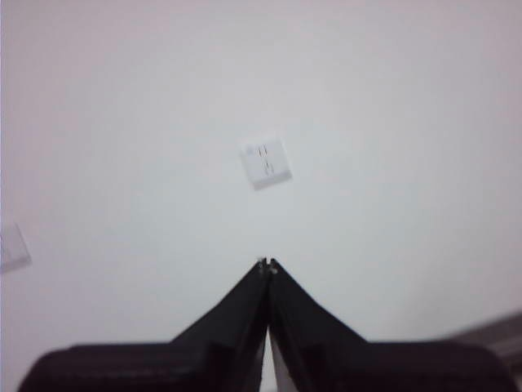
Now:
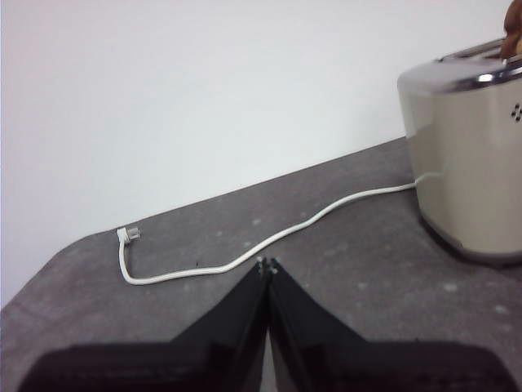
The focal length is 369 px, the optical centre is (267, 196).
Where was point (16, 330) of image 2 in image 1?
out of view
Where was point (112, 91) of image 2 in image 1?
[174, 315]
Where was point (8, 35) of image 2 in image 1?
[91, 275]
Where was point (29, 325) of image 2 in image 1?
out of view
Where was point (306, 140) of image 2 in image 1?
hidden
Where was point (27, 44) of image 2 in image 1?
[106, 281]
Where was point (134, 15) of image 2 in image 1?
[199, 254]
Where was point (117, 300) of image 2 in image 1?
out of view
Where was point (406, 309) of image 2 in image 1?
out of view
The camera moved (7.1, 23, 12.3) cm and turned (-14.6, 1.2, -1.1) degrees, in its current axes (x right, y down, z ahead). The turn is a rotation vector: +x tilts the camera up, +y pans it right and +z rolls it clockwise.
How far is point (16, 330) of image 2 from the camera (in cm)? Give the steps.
Same point in image 1: out of view, so can't triangulate
Depth ≈ 50.5 cm
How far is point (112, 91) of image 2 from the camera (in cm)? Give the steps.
Same point in image 1: (174, 315)
Lens distortion: small
With the camera's turn undone = (174, 315) rotated by (14.6, -1.2, 1.1) degrees = (169, 216)
Parallax in y = 216 - 91 = 125 px
Pixels from centre = 216 - 196 = 20 px
Depth = (focal length × move down - pixels from centre × move ahead) / parallax = (369 × 23 - 20 × 12.3) / 125 = (8487 - 246) / 125 = 8241 / 125 = 65.9 cm
